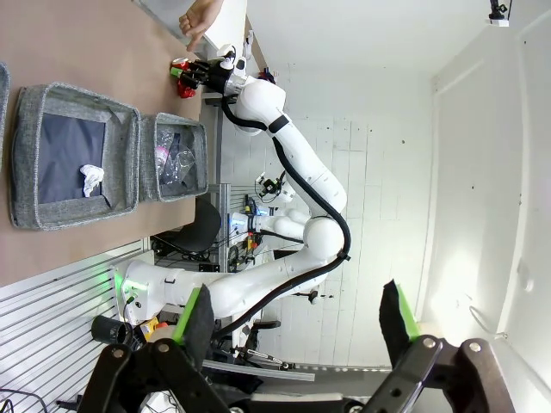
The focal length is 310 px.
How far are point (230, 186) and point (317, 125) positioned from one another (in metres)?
1.944

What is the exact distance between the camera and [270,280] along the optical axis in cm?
83.0

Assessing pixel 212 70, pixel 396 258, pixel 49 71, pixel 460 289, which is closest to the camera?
pixel 49 71

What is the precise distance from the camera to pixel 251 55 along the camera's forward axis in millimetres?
2360

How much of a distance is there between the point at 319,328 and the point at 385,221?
62.96 inches

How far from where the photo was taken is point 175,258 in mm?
2173

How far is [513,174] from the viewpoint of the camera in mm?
1682

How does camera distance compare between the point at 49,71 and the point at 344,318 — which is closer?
the point at 49,71

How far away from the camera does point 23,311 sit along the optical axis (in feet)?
1.601

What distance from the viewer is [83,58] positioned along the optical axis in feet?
1.566

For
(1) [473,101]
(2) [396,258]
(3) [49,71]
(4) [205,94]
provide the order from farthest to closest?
1. (2) [396,258]
2. (4) [205,94]
3. (1) [473,101]
4. (3) [49,71]

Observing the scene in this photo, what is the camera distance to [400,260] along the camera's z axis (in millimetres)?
3570

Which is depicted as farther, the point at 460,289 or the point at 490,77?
the point at 460,289

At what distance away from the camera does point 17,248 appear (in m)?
0.373

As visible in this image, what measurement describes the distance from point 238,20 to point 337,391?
392.9 cm

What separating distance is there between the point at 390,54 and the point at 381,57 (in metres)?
0.116

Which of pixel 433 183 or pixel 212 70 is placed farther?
pixel 433 183

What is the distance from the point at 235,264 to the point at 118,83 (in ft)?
5.803

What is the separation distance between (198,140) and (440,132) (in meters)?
3.160

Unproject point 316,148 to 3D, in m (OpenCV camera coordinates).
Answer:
(0.442, -0.736, 3.632)

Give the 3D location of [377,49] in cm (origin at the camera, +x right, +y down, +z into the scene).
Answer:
(100.4, -164.4, 278.6)

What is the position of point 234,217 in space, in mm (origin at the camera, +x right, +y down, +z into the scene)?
(-301, 45, 2097)

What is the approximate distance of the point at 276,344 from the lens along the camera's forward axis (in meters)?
3.968
